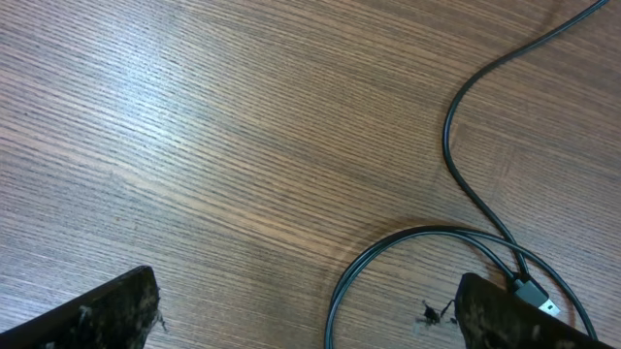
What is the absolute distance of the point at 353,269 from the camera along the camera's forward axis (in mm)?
172

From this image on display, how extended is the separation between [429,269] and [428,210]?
0.03 metres

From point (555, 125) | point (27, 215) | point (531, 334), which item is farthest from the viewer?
point (555, 125)

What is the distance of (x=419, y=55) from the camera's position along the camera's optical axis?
0.18 m

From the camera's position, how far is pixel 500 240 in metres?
0.17

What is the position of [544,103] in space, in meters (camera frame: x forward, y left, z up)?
(0.183, -0.137, 0.042)

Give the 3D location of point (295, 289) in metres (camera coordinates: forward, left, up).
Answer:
(0.170, 0.008, -0.062)

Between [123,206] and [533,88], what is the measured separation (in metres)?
0.24

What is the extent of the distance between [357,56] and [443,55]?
5.0cm

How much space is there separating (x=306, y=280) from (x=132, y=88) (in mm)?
136

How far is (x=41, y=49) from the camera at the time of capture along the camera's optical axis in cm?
15.8

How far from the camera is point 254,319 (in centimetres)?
16.8

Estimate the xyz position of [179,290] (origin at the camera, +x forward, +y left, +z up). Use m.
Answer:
(0.164, 0.069, -0.060)

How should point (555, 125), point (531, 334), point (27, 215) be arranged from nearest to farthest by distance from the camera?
point (531, 334), point (27, 215), point (555, 125)

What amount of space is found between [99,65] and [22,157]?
0.06 m

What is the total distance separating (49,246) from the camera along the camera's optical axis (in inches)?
6.24

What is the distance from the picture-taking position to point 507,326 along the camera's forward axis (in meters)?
0.07

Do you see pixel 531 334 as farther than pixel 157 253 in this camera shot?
No

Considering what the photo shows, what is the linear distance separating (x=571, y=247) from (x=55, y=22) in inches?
12.18

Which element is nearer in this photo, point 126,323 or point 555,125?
point 126,323

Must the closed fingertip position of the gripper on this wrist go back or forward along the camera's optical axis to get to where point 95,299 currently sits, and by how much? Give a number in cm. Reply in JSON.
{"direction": "back", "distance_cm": 2.5}

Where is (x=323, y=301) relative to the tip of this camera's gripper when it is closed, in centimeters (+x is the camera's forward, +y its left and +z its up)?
(7.6, -0.8, -3.5)

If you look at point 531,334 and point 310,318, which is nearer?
point 531,334

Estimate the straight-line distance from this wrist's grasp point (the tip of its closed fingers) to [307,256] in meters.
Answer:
0.08

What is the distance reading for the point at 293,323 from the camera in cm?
16.9

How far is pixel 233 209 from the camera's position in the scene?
0.17m

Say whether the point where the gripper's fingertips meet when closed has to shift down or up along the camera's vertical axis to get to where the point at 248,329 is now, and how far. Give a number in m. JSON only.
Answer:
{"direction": "down", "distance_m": 0.049}
